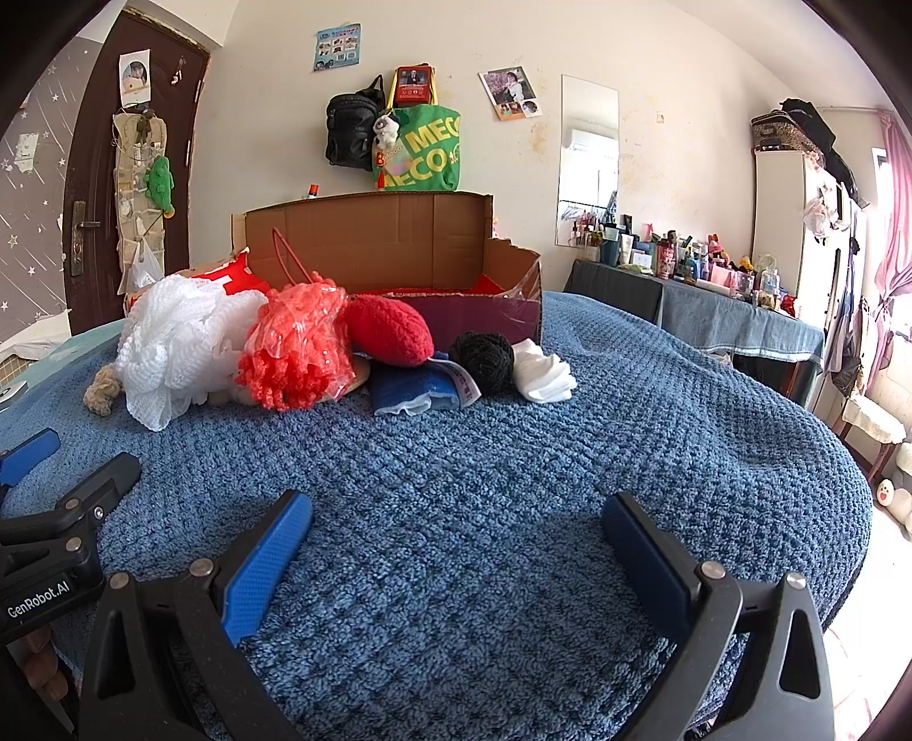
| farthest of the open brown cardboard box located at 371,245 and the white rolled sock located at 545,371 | the open brown cardboard box |
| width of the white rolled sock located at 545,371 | 3.7 cm |
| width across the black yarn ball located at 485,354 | 2.8 cm |
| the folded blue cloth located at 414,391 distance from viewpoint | 16.5 cm |
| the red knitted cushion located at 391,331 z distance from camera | 15.9 cm |
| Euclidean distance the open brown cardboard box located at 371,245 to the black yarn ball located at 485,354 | 34.3 cm |
